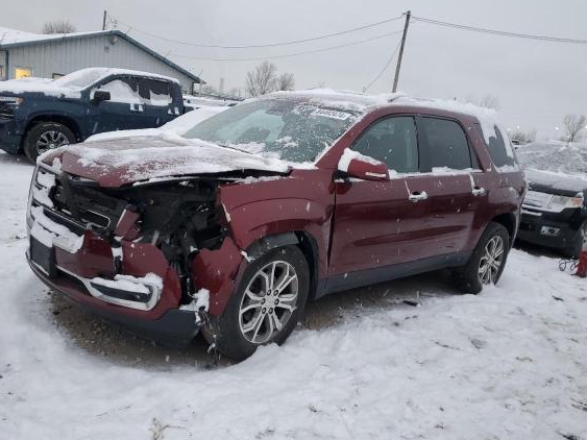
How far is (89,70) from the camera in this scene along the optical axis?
9.61 m

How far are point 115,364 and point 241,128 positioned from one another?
2030 millimetres

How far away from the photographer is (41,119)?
347 inches

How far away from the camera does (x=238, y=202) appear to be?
2910mm

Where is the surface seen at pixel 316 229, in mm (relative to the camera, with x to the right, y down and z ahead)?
(153, 66, 3339)

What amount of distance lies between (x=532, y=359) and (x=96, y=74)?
8879mm

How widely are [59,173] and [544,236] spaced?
6.66 m

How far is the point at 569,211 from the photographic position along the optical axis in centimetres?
720

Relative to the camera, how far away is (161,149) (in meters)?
3.20

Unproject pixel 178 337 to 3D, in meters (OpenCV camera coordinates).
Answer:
(-0.65, 0.67, 2.89)

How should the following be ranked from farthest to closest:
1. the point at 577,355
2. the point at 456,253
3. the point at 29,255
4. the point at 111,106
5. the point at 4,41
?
the point at 4,41, the point at 111,106, the point at 456,253, the point at 577,355, the point at 29,255

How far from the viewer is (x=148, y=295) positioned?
2.76 metres

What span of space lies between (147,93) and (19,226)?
5.34 meters

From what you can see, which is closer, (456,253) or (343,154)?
(343,154)

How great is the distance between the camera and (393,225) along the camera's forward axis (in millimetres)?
3931

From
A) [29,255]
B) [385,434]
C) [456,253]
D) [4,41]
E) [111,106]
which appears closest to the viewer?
[385,434]

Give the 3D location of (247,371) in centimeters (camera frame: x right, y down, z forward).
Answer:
(-28, 92, 307)

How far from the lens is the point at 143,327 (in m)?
2.85

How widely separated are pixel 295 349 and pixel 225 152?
1413 mm

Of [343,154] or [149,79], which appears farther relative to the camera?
[149,79]

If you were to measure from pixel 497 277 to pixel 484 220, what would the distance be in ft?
3.23

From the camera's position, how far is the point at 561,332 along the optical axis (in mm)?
4462
